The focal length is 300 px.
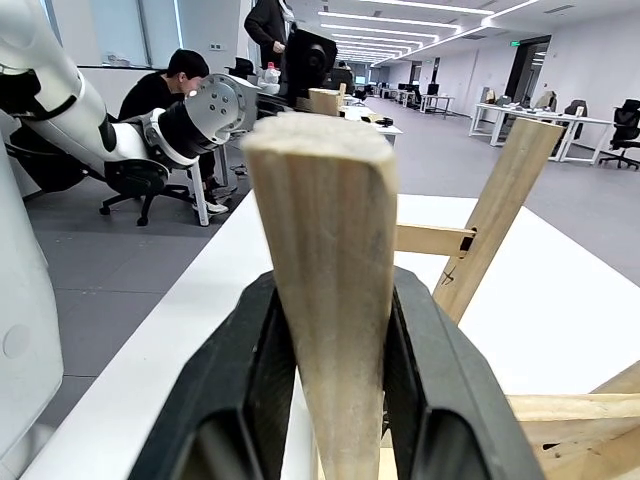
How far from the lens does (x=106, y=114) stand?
0.31 meters

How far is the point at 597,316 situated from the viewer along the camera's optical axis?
1.318ft

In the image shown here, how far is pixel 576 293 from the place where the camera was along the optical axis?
447mm

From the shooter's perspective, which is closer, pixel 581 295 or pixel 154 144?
pixel 154 144

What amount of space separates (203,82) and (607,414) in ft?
1.39

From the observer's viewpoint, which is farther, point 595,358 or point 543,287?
point 543,287

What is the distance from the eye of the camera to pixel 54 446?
0.759 ft

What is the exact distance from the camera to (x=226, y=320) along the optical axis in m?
0.07

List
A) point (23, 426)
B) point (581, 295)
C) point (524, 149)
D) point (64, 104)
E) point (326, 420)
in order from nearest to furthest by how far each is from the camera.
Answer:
point (326, 420) → point (524, 149) → point (23, 426) → point (64, 104) → point (581, 295)

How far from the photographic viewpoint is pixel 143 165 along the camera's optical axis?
34.1 centimetres

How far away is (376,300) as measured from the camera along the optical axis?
64mm

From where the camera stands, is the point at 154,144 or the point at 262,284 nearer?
the point at 262,284

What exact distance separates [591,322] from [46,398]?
22.55 inches

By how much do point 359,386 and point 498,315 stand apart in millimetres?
384

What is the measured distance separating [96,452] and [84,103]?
305 millimetres

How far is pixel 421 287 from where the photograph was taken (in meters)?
0.07

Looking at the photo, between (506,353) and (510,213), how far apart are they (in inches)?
9.05

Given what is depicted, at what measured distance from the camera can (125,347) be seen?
311mm

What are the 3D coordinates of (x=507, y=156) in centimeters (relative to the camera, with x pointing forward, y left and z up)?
(17.1, -9.9, 5.5)

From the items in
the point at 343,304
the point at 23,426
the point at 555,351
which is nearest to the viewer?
the point at 343,304

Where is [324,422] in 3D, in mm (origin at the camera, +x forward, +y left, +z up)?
(95, 2, -52)

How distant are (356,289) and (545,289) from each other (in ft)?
1.65

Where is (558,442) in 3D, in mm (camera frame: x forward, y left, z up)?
(179, -135, -111)
